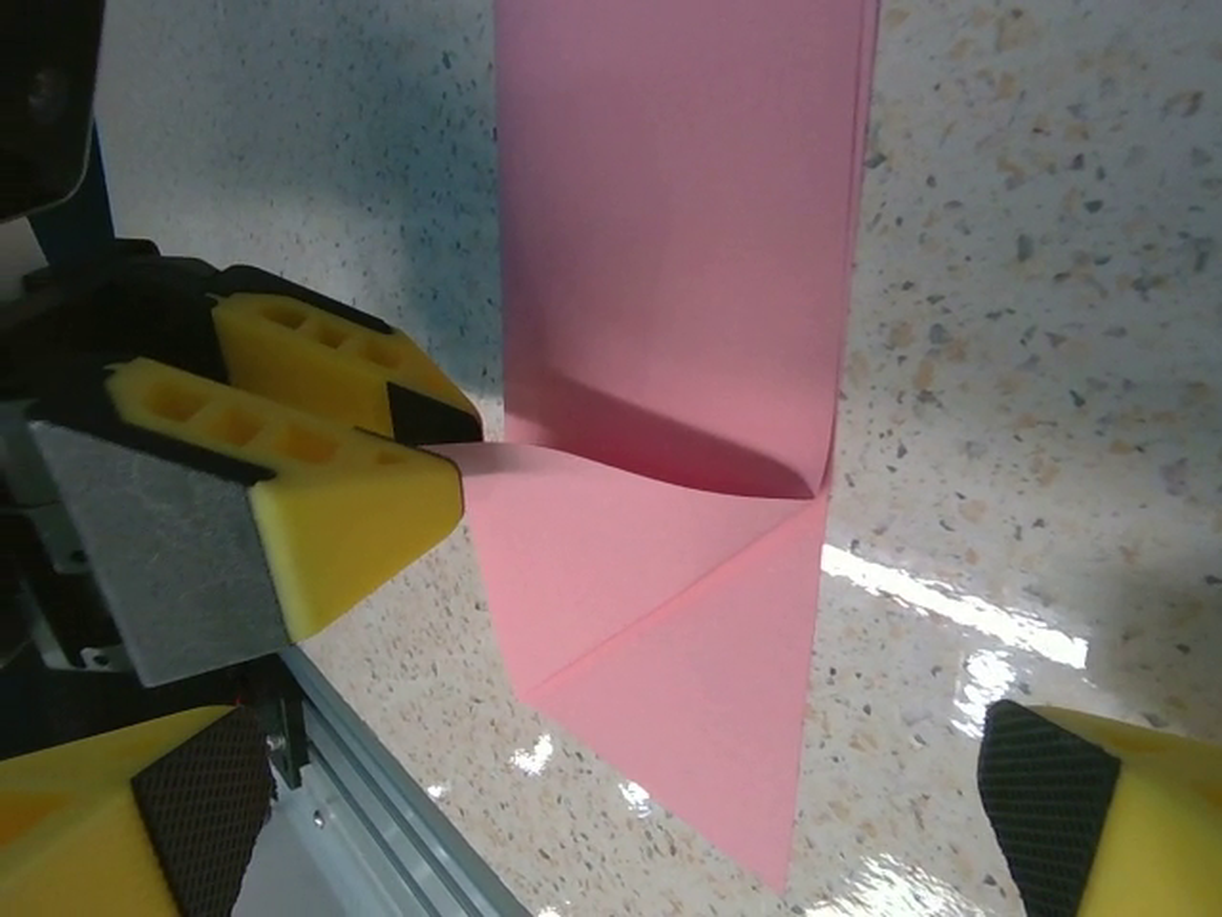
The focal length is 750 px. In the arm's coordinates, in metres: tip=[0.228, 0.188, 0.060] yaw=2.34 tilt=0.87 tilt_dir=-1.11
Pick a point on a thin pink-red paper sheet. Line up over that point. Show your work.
Thin pink-red paper sheet: at (680, 134)
Going straight down, the gripper lands at: (860, 618)
Offset right in the picture: about -0.040 m
Offset up in the picture: about 0.084 m
Picture right, in the arm's axes = (cos(yaw), sin(yaw)) = (cos(2.34), sin(2.34)) = (-0.696, 0.718)
Picture up, in the arm's axes = (-sin(yaw), cos(yaw)) = (-0.718, -0.696)
Move = offset right * picture right + offset up * picture up = -0.040 * (-0.696, 0.718) + 0.084 * (-0.718, -0.696) = (-0.032, -0.087) m
Goal = tip + move = (0.228, 0.188) + (-0.032, -0.087) = (0.196, 0.101) m
Distance to move = sqrt((-0.032)^2 + (-0.087)^2) = 0.093 m
Lined up before the move (within 0.02 m)? 0.093 >= 0.02, so no
